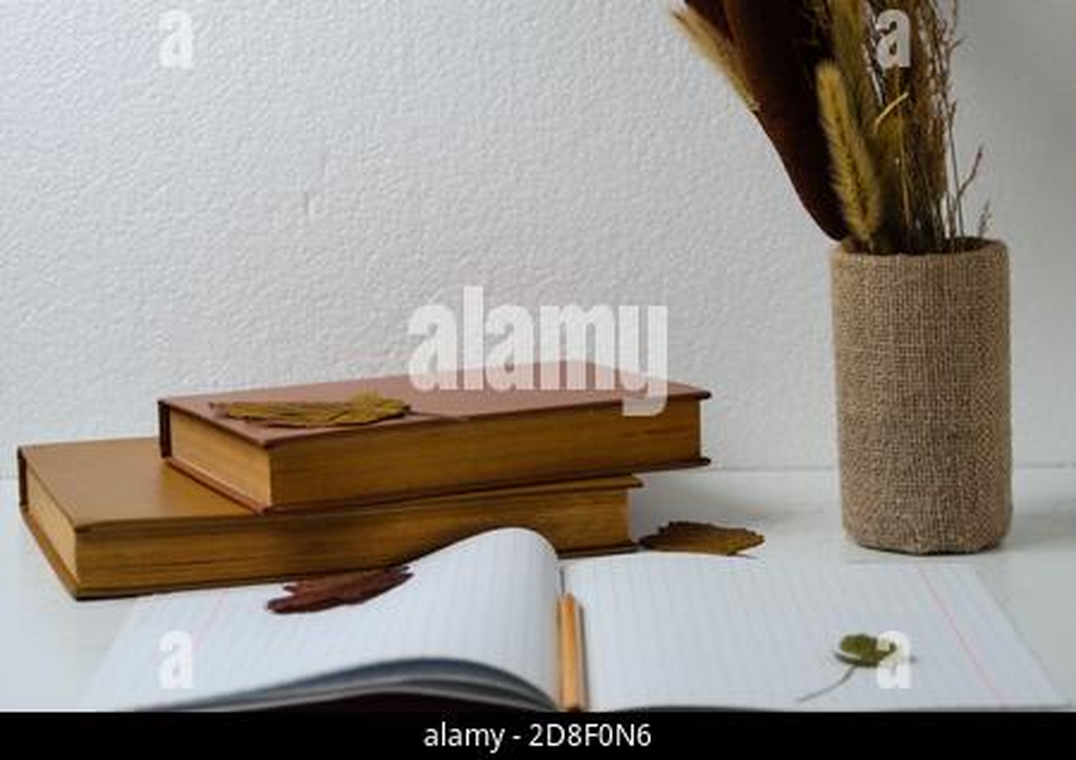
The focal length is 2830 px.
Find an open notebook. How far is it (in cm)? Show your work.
Pixel: (622, 639)
Opposite edges: (106, 660), (1010, 632)
Apparent span = √((1010 − 106)² + (660 − 632)²) = 904 px
True span ≈ 32.6 cm
Depth = focal length × true span ÷ apparent span = 2830 × 32.6 ÷ 904 = 102.1 cm
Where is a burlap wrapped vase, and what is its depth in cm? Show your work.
Pixel: (924, 397)
Opposite edges: (919, 256), (928, 553)
Apparent span = √((928 − 919)² + (553 − 256)²) = 297 px
True span ≈ 12.4 cm
Depth = focal length × true span ÷ apparent span = 2830 × 12.4 ÷ 297 = 118.2 cm
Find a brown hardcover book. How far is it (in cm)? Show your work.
Pixel: (235, 543)
Opposite edges: (25, 515), (627, 524)
Apparent span = √((627 − 25)² + (524 − 515)²) = 602 px
True span ≈ 24.7 cm
Depth = focal length × true span ÷ apparent span = 2830 × 24.7 ÷ 602 = 116.1 cm
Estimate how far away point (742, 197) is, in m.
1.353
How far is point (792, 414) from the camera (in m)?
1.374
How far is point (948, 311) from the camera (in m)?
1.172
